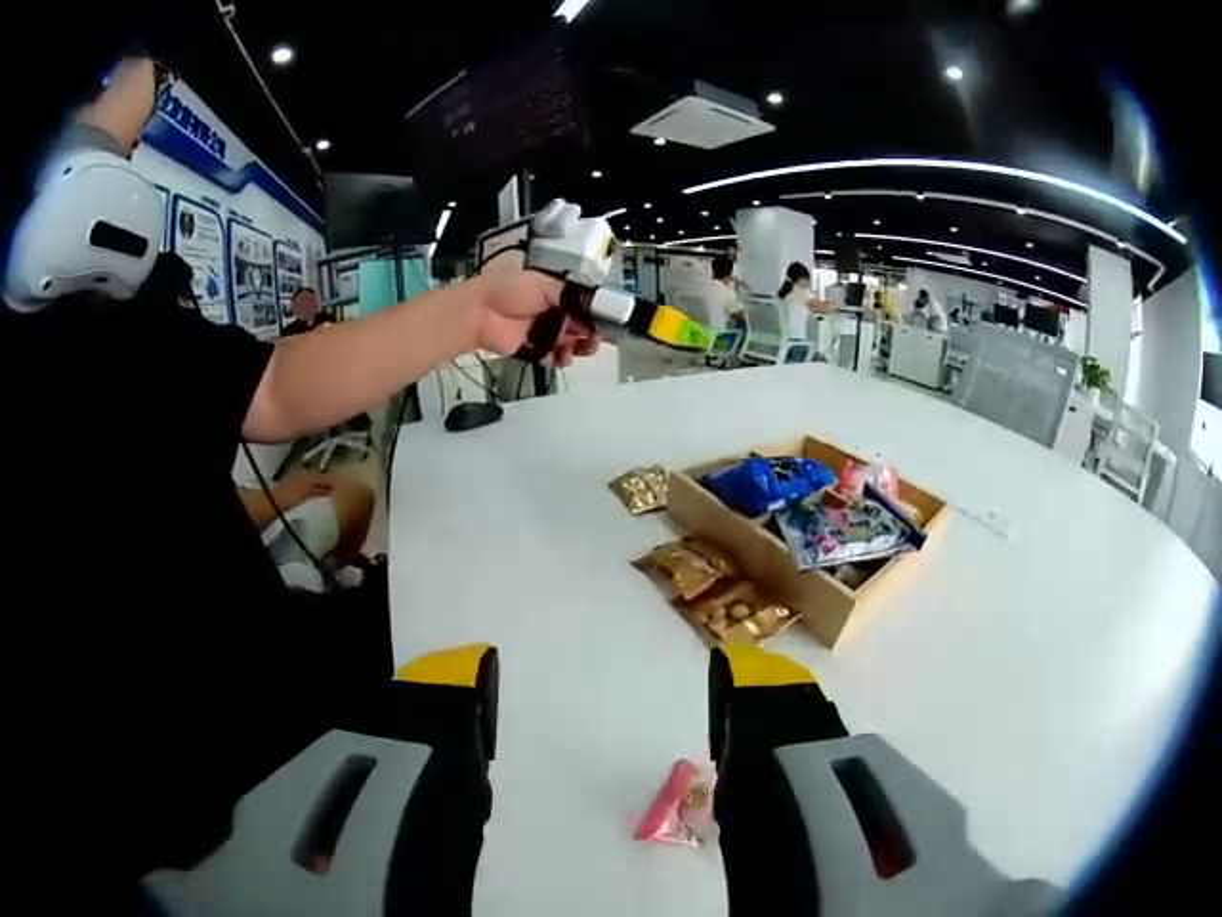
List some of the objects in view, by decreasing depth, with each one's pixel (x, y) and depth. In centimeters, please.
1. gray office chair: [766, 342], 286.9 cm
2. black computer mouse: [464, 415], 61.4 cm
3. gold snack packet: [644, 490], 40.4 cm
4. pink candy packet: [852, 478], 30.2 cm
5. gold snack packet: [678, 570], 27.9 cm
6. blue snack bag: [757, 486], 27.4 cm
7. gold snack packet: [736, 610], 24.4 cm
8. wooden box: [825, 604], 21.6 cm

